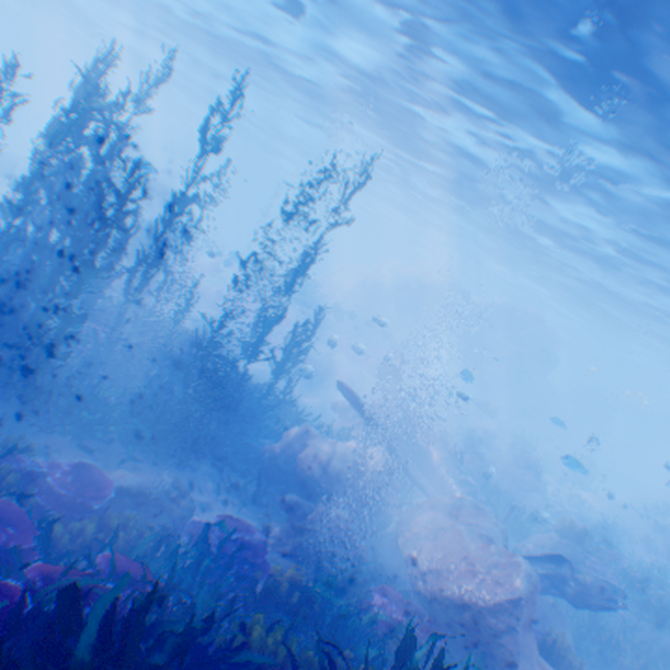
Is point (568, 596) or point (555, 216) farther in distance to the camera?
point (555, 216)

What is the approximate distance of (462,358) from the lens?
1823 inches

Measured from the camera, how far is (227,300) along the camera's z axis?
14.3m

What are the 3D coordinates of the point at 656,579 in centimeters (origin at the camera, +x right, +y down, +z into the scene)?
(1149, 875, 1967)

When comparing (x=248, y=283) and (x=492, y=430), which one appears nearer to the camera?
(x=248, y=283)

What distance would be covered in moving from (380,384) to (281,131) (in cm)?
2663

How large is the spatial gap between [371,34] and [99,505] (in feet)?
52.9

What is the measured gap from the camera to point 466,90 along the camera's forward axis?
19.3m

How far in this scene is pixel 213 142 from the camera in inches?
588

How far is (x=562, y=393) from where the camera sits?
4583 centimetres

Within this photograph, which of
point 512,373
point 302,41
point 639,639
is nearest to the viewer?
point 639,639

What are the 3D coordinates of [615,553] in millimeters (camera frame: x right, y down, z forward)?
(10299, 8022, 20409)

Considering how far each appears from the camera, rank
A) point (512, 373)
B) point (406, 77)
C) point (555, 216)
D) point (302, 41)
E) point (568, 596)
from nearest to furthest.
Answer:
point (568, 596)
point (406, 77)
point (302, 41)
point (555, 216)
point (512, 373)

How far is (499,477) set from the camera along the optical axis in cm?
2901

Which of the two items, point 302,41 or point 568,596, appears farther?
point 302,41

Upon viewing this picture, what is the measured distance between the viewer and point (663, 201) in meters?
18.6

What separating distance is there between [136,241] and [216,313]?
6.98 metres

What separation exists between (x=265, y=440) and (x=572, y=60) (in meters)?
13.2

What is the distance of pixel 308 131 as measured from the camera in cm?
4067

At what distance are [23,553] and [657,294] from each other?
31438 mm

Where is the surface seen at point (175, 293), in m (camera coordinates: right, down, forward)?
(-7.93, -2.13, 32.33)

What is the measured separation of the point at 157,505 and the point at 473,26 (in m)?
13.6

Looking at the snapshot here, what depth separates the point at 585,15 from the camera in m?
12.1
